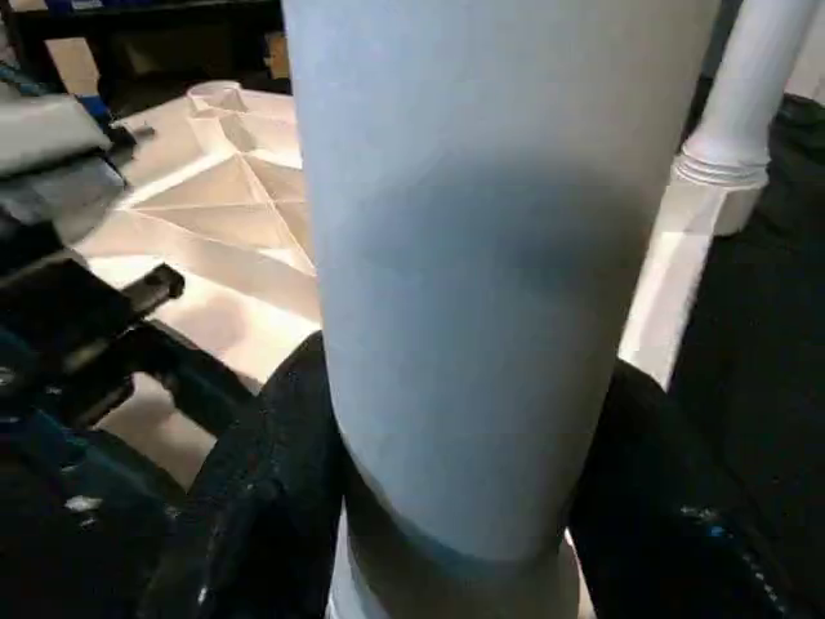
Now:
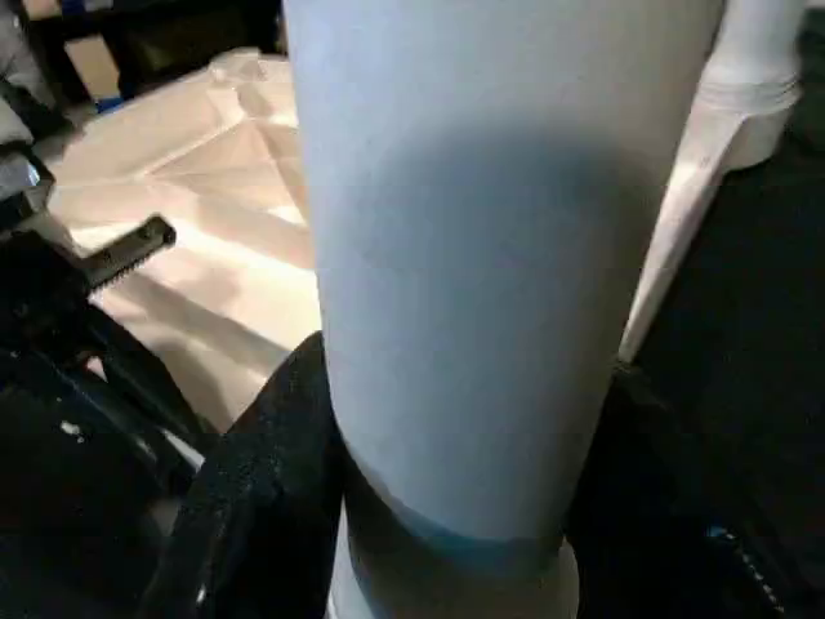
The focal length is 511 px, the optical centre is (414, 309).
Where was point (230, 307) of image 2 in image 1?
[223, 353]
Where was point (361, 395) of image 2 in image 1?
on the gripper
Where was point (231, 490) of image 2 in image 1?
on the gripper
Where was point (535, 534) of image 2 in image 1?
on the gripper
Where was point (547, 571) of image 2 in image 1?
on the gripper
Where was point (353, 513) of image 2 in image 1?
on the gripper
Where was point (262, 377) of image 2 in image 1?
hidden
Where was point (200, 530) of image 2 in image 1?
on the gripper
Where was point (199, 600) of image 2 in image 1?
on the gripper
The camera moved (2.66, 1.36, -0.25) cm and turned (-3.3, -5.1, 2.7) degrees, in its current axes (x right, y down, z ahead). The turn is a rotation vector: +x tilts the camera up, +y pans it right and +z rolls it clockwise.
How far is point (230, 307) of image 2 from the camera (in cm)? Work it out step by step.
Same point in image 1: (223, 353)
Lens distortion: small
Without the rotation = (223, 353) rotated by (3.3, 5.1, -2.7) degrees = (275, 330)
Parallax in x = 275 − 230 = 45 px
Pixels from centre = 275 − 414 = -139 px
Depth = (focal length × move right − pixels from centre × move ahead) ÷ parallax = (511 × 2.66 − (-139) × (-0.25)) ÷ 45 = (1359.26 − 34.75) ÷ 45 = 1324.51 ÷ 45 = 29.4 cm
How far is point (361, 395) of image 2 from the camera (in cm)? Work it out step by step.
Same point in image 1: it moves with the camera, so can't triangulate
Estimated depth ≈ 6.4 cm
